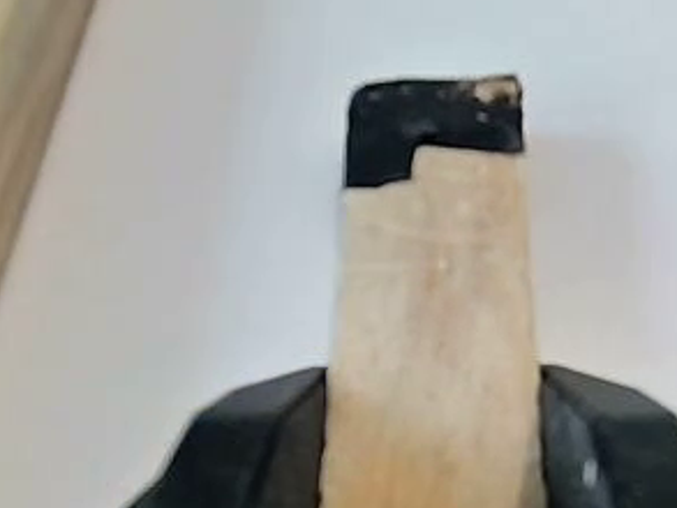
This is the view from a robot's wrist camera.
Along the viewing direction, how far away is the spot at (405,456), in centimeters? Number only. 8.2
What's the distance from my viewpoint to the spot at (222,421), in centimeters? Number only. 7.4
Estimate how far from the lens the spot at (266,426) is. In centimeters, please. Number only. 7.2
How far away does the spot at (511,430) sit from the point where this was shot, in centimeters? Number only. 8.2
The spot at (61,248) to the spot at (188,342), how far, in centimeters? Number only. 2.9
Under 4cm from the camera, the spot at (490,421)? no
